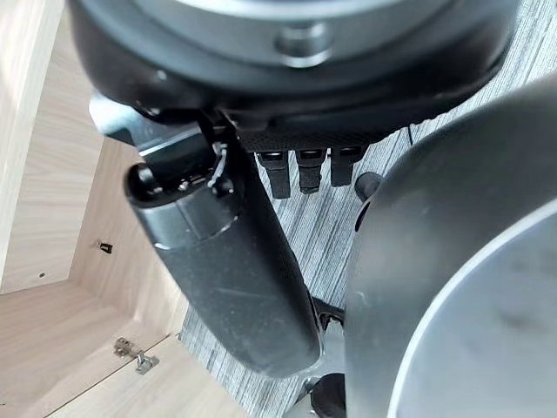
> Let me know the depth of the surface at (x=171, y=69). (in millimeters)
41 mm.
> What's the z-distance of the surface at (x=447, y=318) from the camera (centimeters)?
7.7 cm.
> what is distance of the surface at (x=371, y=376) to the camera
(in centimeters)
9.4 cm.
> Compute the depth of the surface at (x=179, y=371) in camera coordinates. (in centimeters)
54.9 cm.
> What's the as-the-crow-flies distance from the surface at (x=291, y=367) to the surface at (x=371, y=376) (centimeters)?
2.9 cm.
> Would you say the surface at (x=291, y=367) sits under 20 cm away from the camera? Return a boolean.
True
